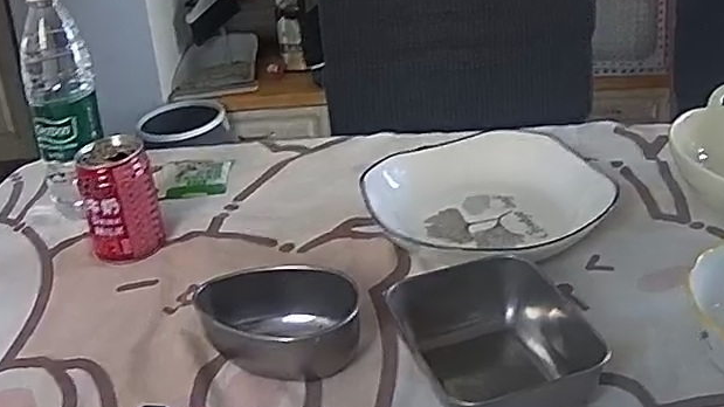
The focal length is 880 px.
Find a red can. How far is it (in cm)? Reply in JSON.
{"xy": [114, 167], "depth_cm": 68.5}
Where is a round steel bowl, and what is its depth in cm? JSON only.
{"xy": [263, 310], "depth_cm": 62.4}
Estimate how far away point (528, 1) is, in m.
1.22
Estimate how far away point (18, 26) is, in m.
2.32
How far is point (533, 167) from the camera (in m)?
0.84
